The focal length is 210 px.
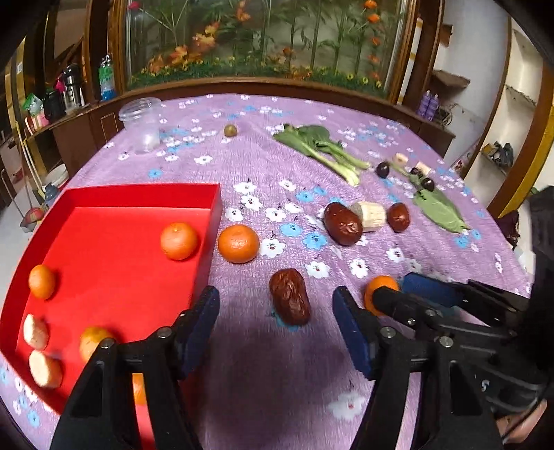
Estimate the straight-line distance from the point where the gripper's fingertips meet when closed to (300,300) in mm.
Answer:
22

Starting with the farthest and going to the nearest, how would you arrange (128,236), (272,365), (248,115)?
(248,115) → (128,236) → (272,365)

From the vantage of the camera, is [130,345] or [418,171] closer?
[130,345]

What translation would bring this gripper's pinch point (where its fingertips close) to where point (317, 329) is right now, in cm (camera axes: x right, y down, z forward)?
(3.1, 3.7, 1.6)

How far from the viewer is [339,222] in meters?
0.192

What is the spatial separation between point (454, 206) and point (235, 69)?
126.5 cm

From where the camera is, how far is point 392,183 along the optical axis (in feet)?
0.996

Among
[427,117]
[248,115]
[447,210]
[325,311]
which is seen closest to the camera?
[325,311]

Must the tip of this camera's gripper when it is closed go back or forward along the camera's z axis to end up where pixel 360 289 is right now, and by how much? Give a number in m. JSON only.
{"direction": "forward", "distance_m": 0.041}

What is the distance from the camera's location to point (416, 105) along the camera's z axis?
3.577ft

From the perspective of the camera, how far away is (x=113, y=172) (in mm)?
255

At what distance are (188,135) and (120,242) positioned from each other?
0.842 feet

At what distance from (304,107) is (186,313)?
59.2cm

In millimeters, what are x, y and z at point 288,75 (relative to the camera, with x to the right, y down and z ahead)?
(75, -938, 1010)

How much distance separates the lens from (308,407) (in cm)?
10.5

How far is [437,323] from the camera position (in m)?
0.078

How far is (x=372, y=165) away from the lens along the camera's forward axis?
0.334 m

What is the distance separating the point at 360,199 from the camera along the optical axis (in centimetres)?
25.4

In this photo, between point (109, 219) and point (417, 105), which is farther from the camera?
point (417, 105)

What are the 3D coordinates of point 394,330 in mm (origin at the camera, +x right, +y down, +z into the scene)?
(48, 40, 71)

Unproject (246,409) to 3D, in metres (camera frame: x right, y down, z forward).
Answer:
(-0.019, 0.114, 0.102)

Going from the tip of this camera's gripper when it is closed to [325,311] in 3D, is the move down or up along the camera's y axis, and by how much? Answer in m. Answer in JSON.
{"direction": "down", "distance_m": 0.027}

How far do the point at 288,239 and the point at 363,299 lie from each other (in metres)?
0.090

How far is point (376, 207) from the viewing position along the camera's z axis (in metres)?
0.203

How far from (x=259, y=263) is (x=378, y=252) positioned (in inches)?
4.85

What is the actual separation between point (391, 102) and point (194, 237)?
1543 mm
